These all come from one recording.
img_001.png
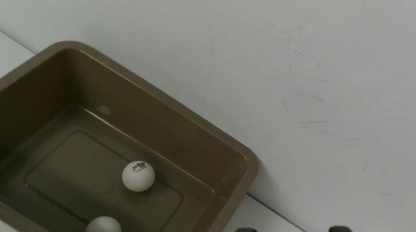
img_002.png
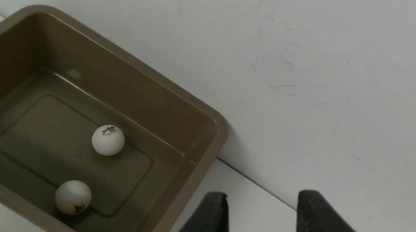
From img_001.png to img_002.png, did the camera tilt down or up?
down
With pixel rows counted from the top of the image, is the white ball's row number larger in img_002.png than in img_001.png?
no
